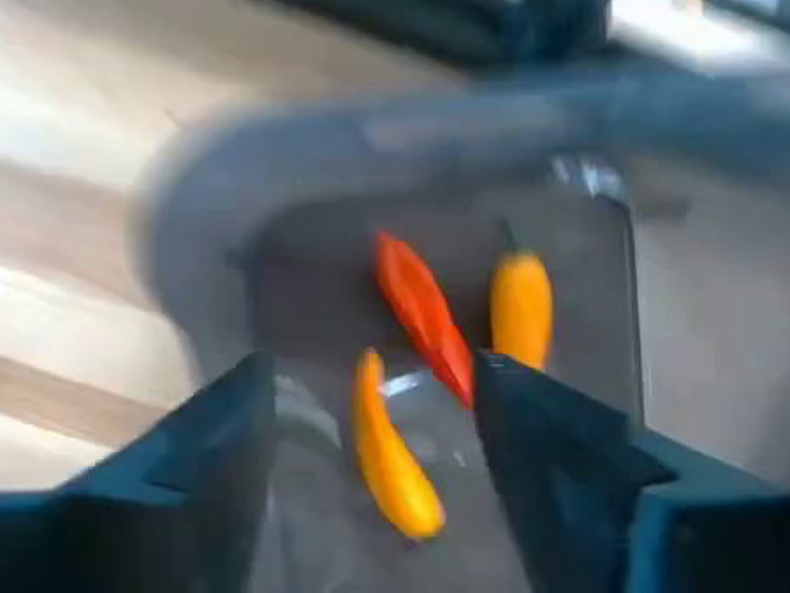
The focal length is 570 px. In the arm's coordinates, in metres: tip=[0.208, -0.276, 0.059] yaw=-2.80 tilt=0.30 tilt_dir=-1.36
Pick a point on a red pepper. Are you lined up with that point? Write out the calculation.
Red pepper: at (423, 321)
Where the gripper would land: (359, 325)
Error right in the image ≈ 0.018 m
Error up in the image ≈ 0.002 m
Image right, in the arm's axes = (cos(yaw), sin(yaw)) = (cos(-2.80), sin(-2.80)) = (-0.942, -0.335)
Image up, in the arm's axes = (-sin(yaw), cos(yaw)) = (0.335, -0.942)
Move = error right × image right + error up × image up = 0.018 × (-0.942, -0.335) + 0.002 × (0.335, -0.942) = (-0.016, -0.008) m
Target = tip + move = (0.208, -0.276) + (-0.016, -0.008) = (0.192, -0.284) m
Length of the move = √((-0.016)² + (-0.008)²) = 0.018 m
Lined up (within 0.02 m)? 0.018 < 0.02, so yes
